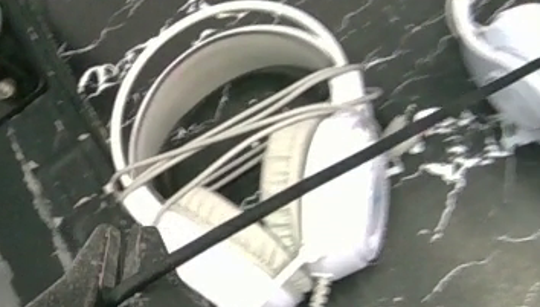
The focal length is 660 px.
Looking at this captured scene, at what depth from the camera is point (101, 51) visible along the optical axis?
21.97 inches

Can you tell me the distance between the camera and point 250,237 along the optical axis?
1.235 ft

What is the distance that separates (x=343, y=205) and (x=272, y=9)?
16.6 cm

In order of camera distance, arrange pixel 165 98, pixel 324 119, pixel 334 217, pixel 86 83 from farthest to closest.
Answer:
pixel 86 83 → pixel 165 98 → pixel 324 119 → pixel 334 217

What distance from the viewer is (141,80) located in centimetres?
54.2

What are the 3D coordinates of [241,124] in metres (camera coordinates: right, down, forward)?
(-0.020, -0.018, 0.429)

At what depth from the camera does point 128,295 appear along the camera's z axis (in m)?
0.10

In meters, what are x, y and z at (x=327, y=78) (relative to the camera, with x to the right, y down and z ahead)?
(0.034, -0.047, 0.429)

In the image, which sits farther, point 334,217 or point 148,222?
point 148,222

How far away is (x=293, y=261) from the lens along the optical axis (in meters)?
0.37

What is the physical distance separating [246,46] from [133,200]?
142 mm

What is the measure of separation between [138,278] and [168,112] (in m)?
0.40

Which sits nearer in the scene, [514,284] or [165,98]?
[514,284]

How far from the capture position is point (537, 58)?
39.1 cm

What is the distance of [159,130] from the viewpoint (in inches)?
19.16

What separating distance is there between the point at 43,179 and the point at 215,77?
17.1 centimetres

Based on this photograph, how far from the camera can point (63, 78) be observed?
563 mm

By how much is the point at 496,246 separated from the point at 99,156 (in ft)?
0.98

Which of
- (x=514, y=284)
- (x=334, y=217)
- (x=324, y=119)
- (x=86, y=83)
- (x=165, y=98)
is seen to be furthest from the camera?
(x=86, y=83)

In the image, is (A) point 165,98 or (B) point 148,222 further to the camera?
(A) point 165,98

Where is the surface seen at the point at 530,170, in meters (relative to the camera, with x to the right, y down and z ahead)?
(0.161, 0.011, 0.450)

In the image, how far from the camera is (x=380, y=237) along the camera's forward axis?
16.57 inches

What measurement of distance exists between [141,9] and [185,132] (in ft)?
0.41
